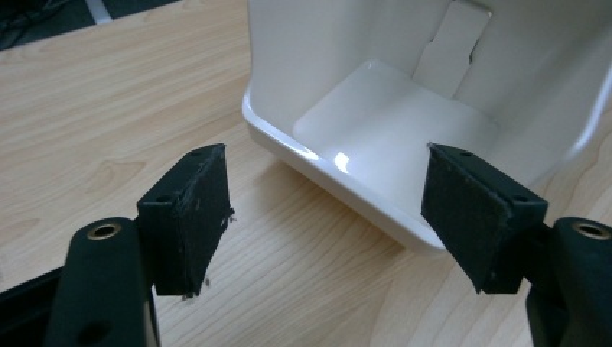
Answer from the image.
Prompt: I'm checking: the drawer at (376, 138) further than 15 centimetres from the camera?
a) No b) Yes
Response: b) Yes

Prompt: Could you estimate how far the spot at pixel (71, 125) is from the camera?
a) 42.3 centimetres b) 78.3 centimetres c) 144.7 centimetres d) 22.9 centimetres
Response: d) 22.9 centimetres

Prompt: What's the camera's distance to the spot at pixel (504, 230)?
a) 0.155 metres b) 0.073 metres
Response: b) 0.073 metres

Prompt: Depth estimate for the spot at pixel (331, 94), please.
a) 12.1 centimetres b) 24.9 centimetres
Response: b) 24.9 centimetres

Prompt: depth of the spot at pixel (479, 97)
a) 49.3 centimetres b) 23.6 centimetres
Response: b) 23.6 centimetres

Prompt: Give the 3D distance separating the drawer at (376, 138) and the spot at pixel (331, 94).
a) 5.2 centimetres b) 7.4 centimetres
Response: a) 5.2 centimetres

